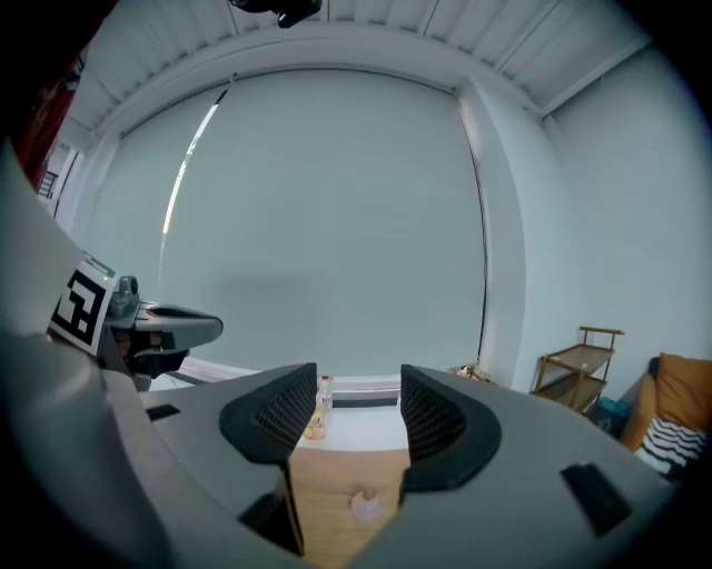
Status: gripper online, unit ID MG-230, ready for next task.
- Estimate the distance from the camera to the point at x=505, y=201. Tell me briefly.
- Depth: 646 millimetres.
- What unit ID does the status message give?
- MG-230
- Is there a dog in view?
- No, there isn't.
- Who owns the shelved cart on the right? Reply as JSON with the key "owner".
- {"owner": "can't tell from the photo"}
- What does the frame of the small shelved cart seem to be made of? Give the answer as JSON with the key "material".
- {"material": "wood"}
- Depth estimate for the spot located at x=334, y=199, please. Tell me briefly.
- Looks like 677 millimetres.
